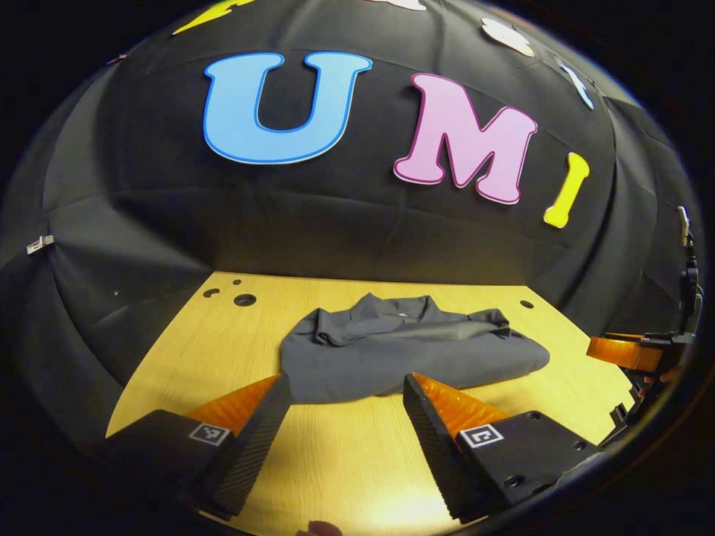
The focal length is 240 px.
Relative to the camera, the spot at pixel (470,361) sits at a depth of 14.5 inches.
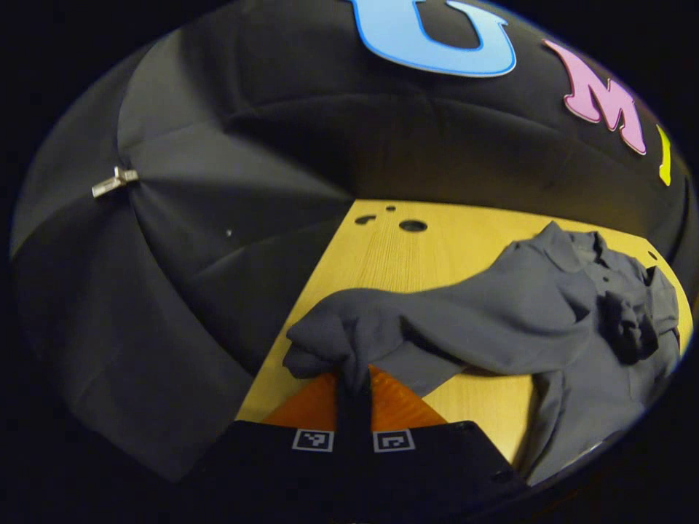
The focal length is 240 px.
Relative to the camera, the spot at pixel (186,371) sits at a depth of 13.8 inches.
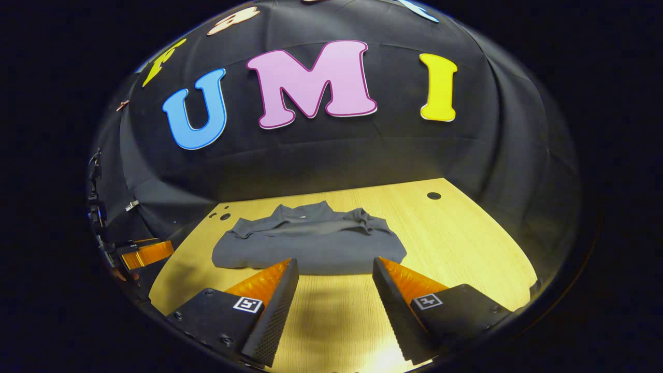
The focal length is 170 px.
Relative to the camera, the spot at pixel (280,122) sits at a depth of 17.9 inches.
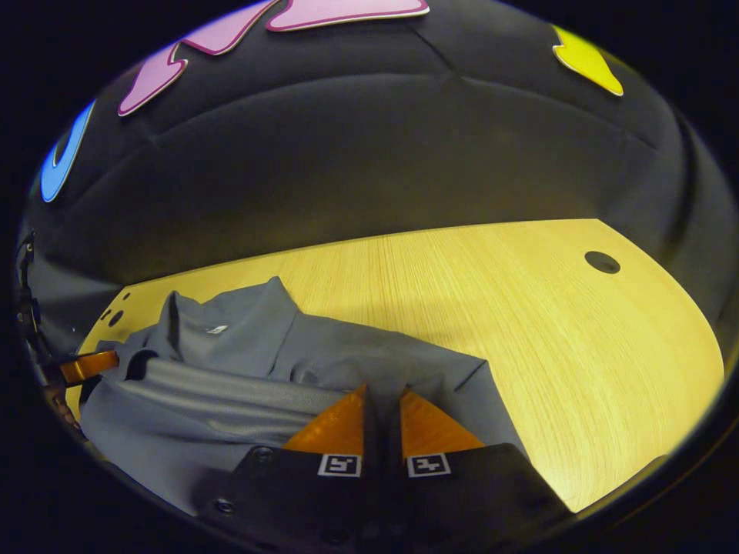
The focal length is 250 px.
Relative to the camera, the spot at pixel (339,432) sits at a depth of 3.4 inches.
